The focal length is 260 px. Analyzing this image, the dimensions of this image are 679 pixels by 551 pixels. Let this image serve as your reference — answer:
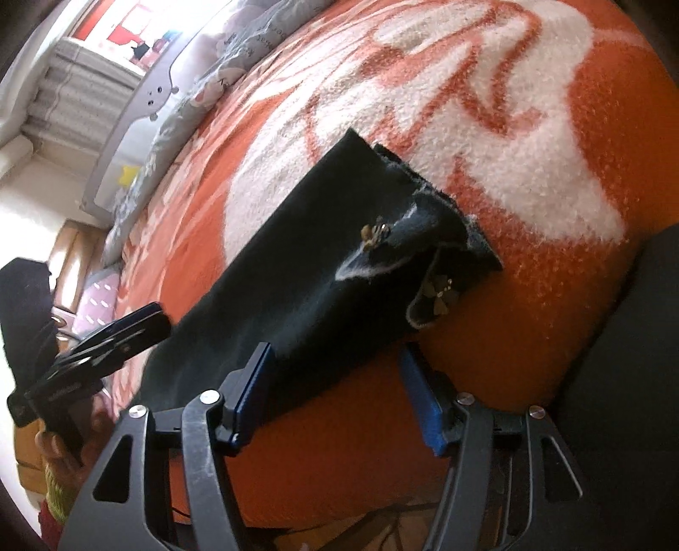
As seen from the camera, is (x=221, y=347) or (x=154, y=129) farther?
(x=154, y=129)

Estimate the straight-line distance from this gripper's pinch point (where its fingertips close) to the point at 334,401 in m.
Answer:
0.034

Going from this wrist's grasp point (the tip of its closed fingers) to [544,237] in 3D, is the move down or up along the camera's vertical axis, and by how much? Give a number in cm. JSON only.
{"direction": "up", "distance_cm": 5.6}

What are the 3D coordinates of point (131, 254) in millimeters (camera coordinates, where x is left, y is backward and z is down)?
(971, -954, -120)

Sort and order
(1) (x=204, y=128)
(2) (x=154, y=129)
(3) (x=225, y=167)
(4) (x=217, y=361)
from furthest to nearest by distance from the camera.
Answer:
1. (2) (x=154, y=129)
2. (1) (x=204, y=128)
3. (3) (x=225, y=167)
4. (4) (x=217, y=361)

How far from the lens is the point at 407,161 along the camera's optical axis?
14.7 cm

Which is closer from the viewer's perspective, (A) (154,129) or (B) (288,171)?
(B) (288,171)

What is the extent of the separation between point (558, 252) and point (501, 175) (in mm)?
50

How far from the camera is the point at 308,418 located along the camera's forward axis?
14.4 centimetres

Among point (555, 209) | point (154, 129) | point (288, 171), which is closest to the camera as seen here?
point (555, 209)

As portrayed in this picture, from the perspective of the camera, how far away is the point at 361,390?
0.426 feet

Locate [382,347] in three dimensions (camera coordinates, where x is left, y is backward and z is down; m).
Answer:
(-0.023, -0.125, 0.034)

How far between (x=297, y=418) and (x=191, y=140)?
103.8 cm

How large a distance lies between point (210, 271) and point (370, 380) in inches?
9.22

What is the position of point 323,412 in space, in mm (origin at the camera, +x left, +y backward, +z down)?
(8, -139, 78)

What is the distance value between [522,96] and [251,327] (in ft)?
0.797

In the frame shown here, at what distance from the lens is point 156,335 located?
211 millimetres

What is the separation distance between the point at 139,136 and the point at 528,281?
193.9 centimetres

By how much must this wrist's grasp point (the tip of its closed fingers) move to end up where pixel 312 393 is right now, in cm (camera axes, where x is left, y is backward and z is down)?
(1.5, -1.6, 3.2)

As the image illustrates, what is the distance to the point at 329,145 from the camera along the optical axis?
206 millimetres

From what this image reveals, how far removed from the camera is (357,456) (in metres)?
0.118

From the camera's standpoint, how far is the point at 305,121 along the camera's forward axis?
0.258 meters

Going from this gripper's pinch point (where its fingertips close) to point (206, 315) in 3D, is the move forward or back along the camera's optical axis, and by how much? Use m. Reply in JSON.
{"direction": "forward", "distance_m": 0.071}

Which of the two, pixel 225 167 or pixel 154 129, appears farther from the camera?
pixel 154 129

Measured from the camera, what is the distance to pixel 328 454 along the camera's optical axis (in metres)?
0.129

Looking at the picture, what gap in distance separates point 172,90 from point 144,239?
108.0 cm

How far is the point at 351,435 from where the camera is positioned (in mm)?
125
